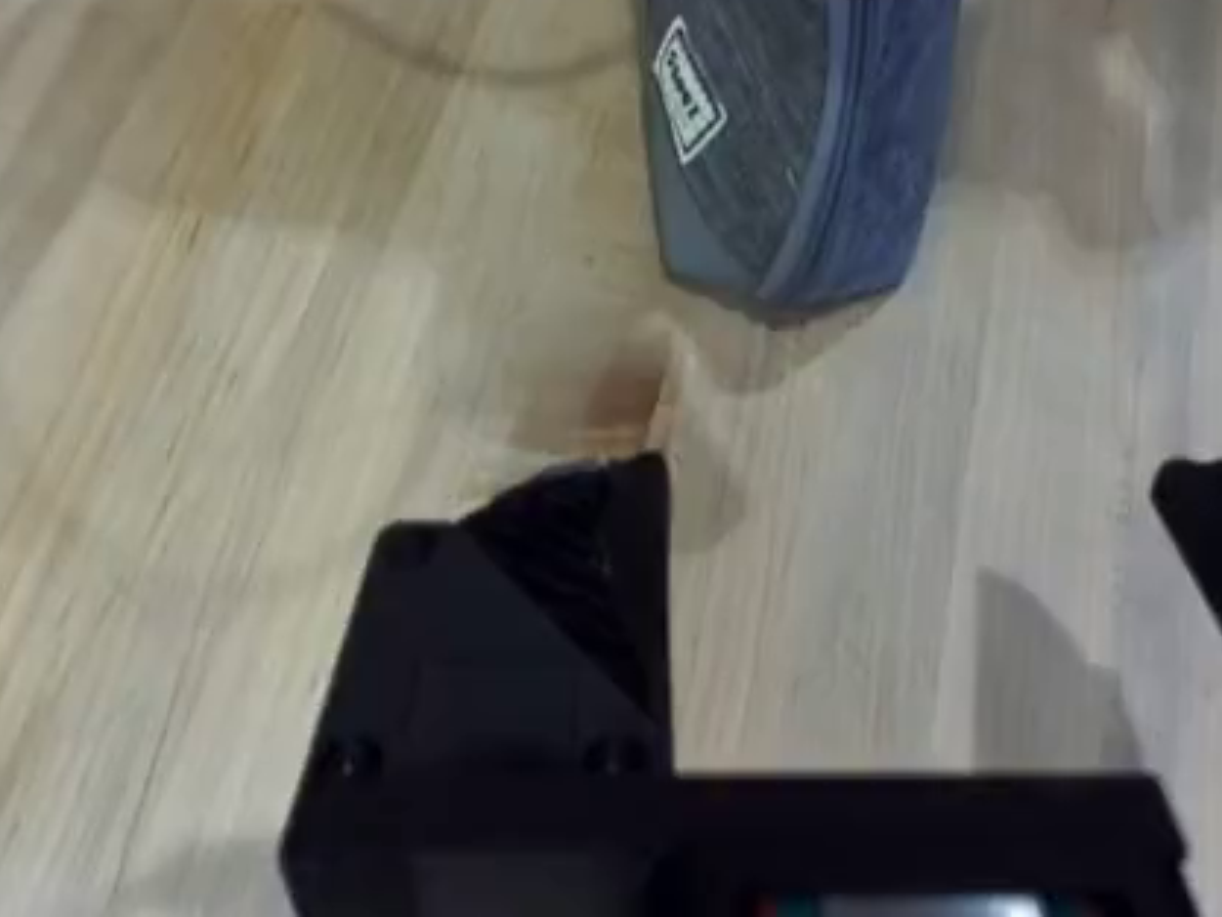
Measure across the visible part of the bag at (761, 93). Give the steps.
Real size ≈ 8.9 cm
Endpoints: (643, 93), (950, 93)
Size in the image = 950 - 643 = 307 px
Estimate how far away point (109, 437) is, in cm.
28.9
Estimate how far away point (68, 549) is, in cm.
27.6
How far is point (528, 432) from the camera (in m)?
0.301
